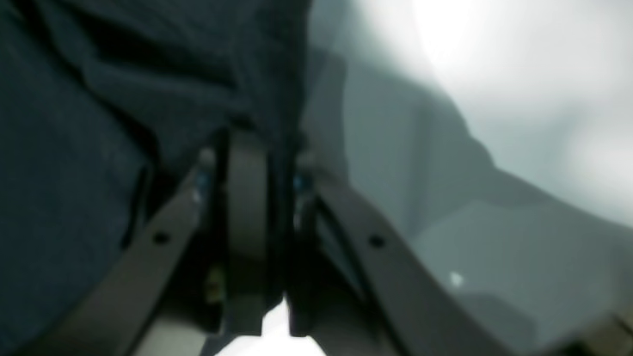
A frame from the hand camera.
Report the point-to-point distance between point column 611, row 352 and point column 376, row 313. I need it in cm.
About 95.2cm, straight-line.
Depth ordering question: point column 157, row 306 in front of point column 178, row 15 relative to the camera? Return a boolean.
True
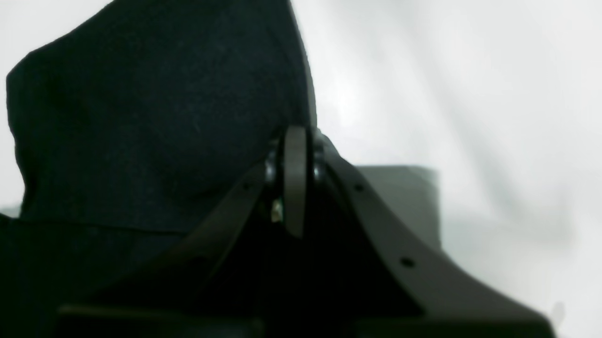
Report the point-to-point distance between point column 173, row 264 and point column 210, row 243. I need it in cm.
About 0.9cm, straight-line.
Depth ordering question: point column 483, row 305 in front of point column 214, row 220 relative to the camera? Return a boolean.
True
